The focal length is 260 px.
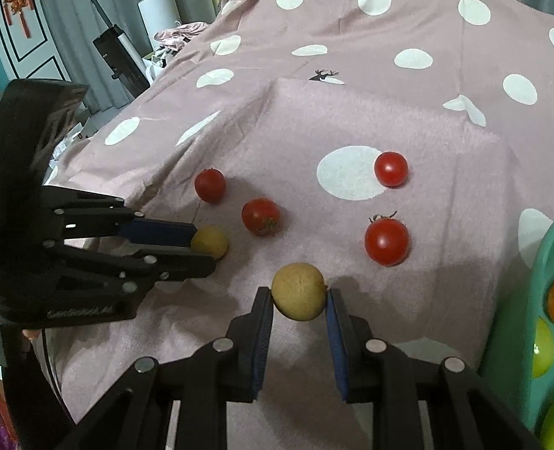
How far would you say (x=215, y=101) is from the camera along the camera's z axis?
1.111 ft

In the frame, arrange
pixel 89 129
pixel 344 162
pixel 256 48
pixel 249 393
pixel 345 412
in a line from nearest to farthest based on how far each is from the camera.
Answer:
1. pixel 249 393
2. pixel 345 412
3. pixel 344 162
4. pixel 256 48
5. pixel 89 129

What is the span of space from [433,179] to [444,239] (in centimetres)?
6.6

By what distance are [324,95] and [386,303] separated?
0.761ft

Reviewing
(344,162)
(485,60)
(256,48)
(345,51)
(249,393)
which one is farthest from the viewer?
(256,48)

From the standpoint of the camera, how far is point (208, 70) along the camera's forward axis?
0.44 metres

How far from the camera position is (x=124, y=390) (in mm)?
54

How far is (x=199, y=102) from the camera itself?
35.5 cm

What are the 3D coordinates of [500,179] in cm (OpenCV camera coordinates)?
(17.4, -3.7, 14.8)

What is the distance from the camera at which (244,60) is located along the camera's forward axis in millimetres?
439

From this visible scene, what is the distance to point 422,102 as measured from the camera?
26.5 cm

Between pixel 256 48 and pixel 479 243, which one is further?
pixel 256 48

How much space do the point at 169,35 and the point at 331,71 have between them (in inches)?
21.31

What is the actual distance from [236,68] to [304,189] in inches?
13.56

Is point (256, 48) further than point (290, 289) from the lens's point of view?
Yes

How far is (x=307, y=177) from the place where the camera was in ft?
0.74

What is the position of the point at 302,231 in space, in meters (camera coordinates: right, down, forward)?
(0.019, 0.005, 0.193)

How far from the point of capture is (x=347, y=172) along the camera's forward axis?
0.727 feet

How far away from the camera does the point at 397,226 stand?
15.3 cm

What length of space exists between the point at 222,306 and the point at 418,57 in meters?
0.47

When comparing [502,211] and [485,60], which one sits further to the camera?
[485,60]

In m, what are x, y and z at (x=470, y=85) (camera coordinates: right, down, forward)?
(0.294, -0.222, 0.280)

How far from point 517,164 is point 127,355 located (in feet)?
1.24
